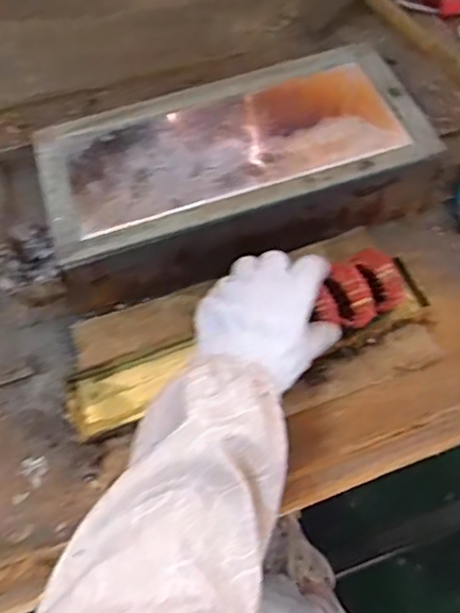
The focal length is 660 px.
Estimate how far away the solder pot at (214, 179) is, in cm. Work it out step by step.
Edges: (48, 226), (428, 121)
Actual size ~ 37.1 cm
Size in the image = sqrt((428 - 48)**2 + (226 - 121)**2) = 394 px
Distance = focal length * actual size / size in the image = 660 * 37.1 / 394 = 62.1 cm
